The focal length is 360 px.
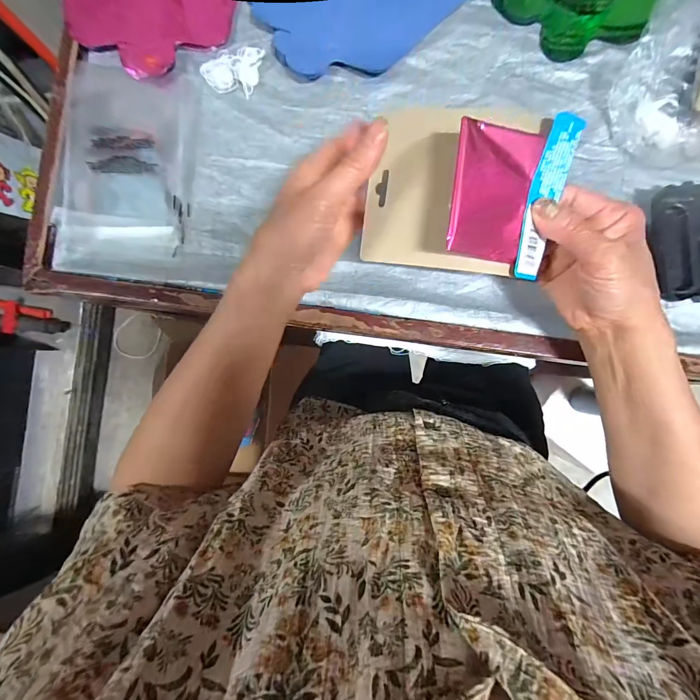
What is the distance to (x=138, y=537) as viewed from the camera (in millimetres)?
233

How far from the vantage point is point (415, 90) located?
1.262ft

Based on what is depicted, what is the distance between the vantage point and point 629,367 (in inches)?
11.19

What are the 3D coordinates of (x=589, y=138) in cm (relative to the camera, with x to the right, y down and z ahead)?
(25.3, -22.2, 37.6)

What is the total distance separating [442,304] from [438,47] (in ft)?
0.920

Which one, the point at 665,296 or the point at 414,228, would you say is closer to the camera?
the point at 414,228

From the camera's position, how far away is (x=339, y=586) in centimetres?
19.4

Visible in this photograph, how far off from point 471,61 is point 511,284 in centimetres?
24.5

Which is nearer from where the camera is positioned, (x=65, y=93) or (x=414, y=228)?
(x=414, y=228)

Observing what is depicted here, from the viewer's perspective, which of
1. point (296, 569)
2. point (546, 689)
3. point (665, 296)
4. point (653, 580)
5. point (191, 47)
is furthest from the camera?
point (191, 47)

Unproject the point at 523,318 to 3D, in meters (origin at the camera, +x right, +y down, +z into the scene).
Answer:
(0.174, -0.032, 0.359)

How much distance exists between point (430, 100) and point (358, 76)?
0.267ft

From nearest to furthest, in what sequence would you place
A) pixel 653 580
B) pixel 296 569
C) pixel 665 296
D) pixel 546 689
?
pixel 546 689
pixel 296 569
pixel 653 580
pixel 665 296

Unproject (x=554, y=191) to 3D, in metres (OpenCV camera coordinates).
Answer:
(0.155, -0.120, 0.271)

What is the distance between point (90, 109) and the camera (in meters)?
0.406

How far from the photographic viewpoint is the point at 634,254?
0.852 ft

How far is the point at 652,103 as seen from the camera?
14.33 inches

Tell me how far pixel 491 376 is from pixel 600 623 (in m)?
0.375

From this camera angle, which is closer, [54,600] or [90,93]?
[54,600]

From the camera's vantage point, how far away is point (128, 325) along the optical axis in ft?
3.730

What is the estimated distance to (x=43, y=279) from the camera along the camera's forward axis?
15.23 inches

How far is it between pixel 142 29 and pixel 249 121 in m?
0.160

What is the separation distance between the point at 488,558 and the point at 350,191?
25.2cm
